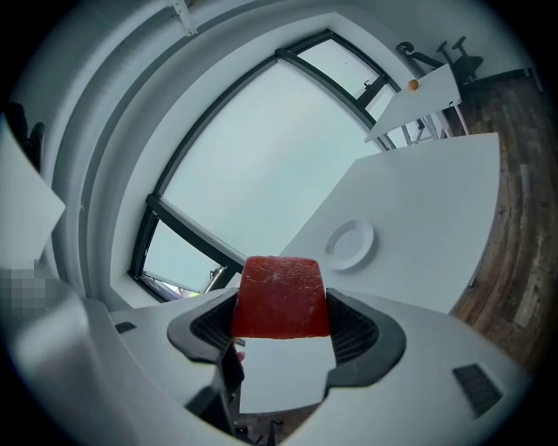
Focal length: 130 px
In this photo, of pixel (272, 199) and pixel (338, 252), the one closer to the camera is pixel (338, 252).
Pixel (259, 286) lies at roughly 9.5cm from the camera.
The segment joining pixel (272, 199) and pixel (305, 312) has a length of 90.4cm.
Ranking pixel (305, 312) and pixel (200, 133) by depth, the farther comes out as pixel (200, 133).
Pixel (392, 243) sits 20.8cm from the camera.
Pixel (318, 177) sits 95.6cm from the camera.
